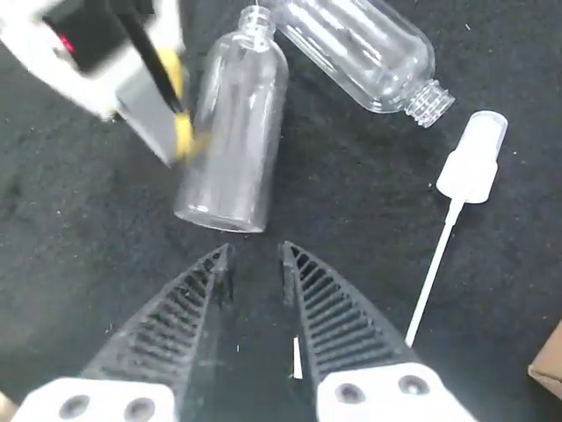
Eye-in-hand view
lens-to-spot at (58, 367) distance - 19.7 centimetres.
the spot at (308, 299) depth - 10.7 centimetres.
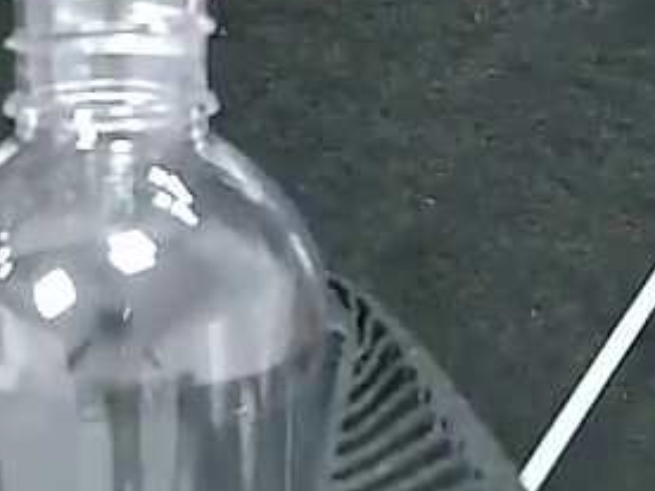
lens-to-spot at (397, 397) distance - 13.0 centimetres.
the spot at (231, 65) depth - 20.1 centimetres.
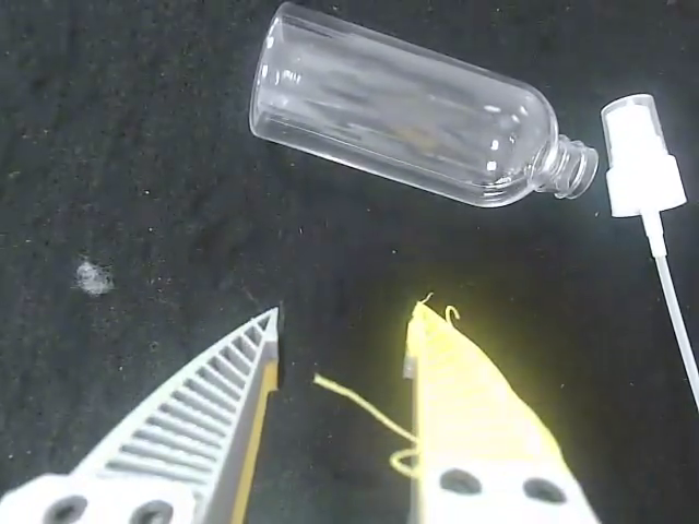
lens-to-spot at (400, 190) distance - 18.5 centimetres.
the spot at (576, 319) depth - 18.7 centimetres.
